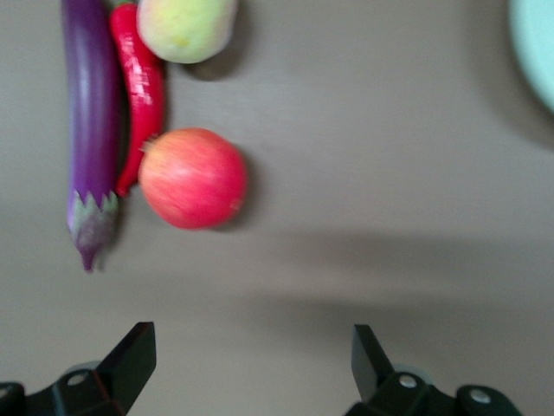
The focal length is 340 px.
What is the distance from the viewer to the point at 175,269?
317 millimetres

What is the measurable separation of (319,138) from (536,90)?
16.5 cm

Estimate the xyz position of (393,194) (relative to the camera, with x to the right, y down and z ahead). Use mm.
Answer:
(98, -13, 287)

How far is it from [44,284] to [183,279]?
0.148 metres

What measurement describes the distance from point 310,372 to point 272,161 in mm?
199

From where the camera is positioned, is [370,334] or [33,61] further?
[33,61]

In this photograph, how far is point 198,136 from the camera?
0.239 metres

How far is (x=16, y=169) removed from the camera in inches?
12.70

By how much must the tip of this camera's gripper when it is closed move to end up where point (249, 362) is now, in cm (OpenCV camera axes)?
(-1.8, 8.7, 15.6)

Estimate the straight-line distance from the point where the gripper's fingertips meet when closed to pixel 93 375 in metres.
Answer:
0.075

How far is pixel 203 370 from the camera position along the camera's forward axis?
0.326 metres

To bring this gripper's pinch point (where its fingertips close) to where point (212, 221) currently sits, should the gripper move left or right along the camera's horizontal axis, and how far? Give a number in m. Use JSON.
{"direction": "left", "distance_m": 0.040}

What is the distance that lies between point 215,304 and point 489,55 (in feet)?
1.037

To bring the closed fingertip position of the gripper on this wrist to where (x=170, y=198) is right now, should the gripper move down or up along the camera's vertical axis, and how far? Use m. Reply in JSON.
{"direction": "up", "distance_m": 0.067}

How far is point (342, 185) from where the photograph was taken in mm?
291

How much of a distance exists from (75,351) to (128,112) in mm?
247

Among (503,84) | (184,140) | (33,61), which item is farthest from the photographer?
(33,61)

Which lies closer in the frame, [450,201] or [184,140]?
[184,140]

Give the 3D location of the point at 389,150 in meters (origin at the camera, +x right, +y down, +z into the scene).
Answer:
(0.094, -0.050, 0.283)

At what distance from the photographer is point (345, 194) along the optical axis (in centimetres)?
29.1

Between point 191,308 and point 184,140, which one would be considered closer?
point 184,140

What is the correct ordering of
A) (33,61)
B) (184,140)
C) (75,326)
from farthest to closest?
1. (75,326)
2. (33,61)
3. (184,140)

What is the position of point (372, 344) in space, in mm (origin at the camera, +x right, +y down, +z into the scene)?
(36, 52, 127)

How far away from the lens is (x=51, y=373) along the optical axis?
34.7 cm

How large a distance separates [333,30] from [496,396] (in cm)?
27.2

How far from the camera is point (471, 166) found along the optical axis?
27.6 centimetres

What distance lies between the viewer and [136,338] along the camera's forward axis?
13.1cm
